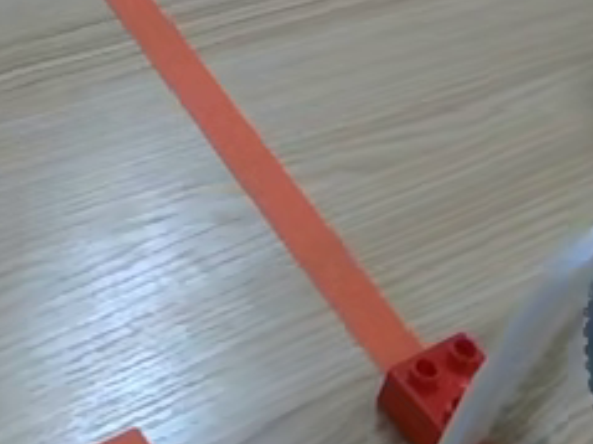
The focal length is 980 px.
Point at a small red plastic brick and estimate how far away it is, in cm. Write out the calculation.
Position in the image: (423, 390)
Opposite edges: (400, 431), (453, 335)
Span in pixels = √((453 − 400)² + (431 − 335)²) = 110 px
True span ≈ 3.5 cm
Depth = focal length × true span ÷ span in pixels = 980 × 3.5 ÷ 110 = 31.2 cm
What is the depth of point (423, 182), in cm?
38.3
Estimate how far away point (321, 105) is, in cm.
40.5
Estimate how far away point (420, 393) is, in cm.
30.2
